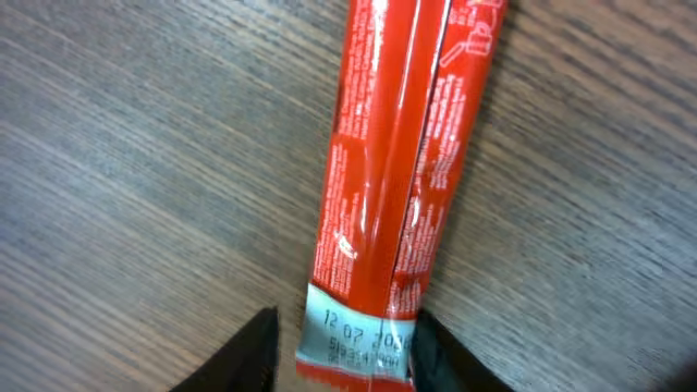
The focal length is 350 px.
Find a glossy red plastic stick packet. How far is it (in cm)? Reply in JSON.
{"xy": [419, 43], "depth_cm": 6.5}
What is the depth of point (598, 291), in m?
0.085
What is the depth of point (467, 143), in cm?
7.3
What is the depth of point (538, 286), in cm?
8.7
